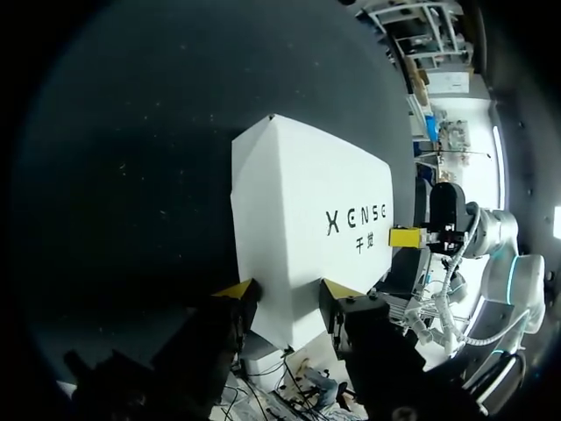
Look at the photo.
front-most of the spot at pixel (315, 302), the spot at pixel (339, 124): the spot at pixel (315, 302)
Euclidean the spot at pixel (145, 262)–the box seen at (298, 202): 0.098 meters
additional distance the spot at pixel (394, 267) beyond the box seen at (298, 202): 0.925 meters
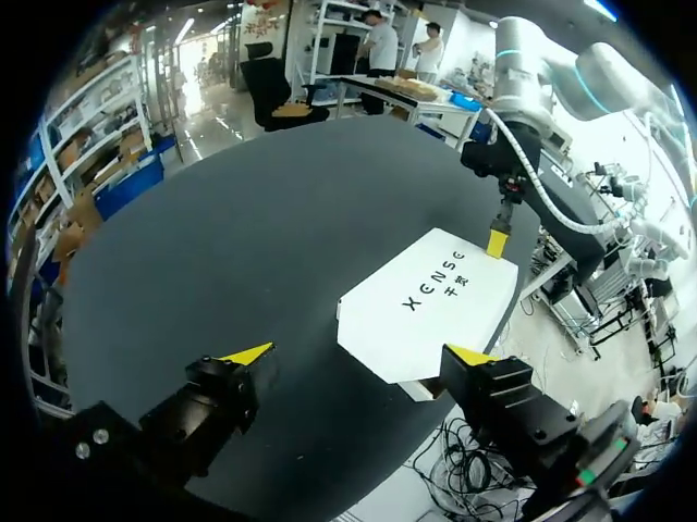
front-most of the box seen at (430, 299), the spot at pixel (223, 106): the box seen at (430, 299)
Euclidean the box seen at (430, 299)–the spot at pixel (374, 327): 0.067 meters
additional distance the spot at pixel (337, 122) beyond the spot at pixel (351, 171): 0.162 meters
